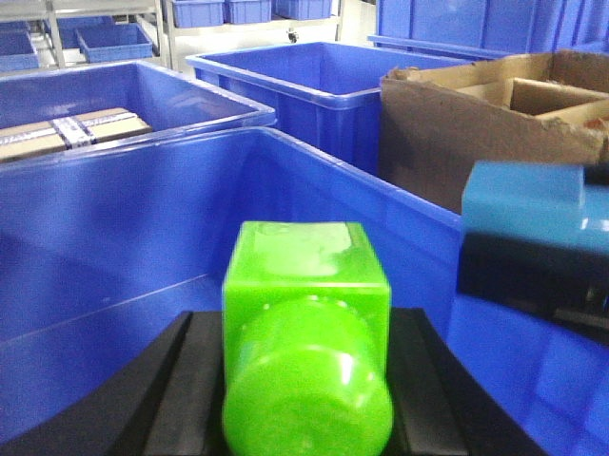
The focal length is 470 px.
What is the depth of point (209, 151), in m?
0.459
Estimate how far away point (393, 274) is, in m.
0.356
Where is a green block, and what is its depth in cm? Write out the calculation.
Location: (306, 323)
Endpoints: (224, 338), (387, 338)
Size in the image = 387 − 224 = 163 px
True size ≈ 3.1 cm
Distance = focal length × true size ÷ size in the image = 470 × 3.1 ÷ 163 = 8.9 cm
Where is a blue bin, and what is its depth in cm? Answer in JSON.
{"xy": [124, 218], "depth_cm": 43.5}
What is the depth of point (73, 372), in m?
0.395
